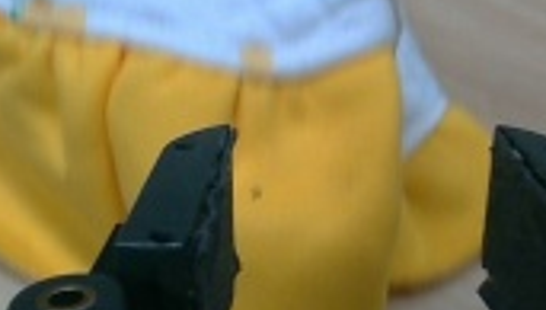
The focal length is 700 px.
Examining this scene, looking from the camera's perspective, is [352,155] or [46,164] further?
[46,164]

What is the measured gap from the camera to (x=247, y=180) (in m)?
0.134

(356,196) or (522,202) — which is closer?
(522,202)

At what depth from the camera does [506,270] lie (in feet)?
0.309

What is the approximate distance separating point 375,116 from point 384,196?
0.017 meters

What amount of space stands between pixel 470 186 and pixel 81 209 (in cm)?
10.0

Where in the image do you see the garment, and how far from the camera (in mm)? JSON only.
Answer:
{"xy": [106, 75], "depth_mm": 156}

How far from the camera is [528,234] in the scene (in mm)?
86

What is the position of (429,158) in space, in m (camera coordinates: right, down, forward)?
(0.042, 0.001, 0.184)

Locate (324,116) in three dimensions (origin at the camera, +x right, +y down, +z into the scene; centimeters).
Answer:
(1.1, -0.8, 14.7)

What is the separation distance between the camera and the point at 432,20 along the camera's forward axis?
0.233 meters

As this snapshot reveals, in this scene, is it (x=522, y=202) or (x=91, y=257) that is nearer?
(x=522, y=202)

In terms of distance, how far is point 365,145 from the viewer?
0.145m

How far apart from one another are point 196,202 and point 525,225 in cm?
4.2

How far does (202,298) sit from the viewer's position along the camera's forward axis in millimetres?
76

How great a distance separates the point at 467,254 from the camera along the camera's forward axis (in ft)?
0.584

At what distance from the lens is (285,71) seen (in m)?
0.147

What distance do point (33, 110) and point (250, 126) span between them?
0.199 ft
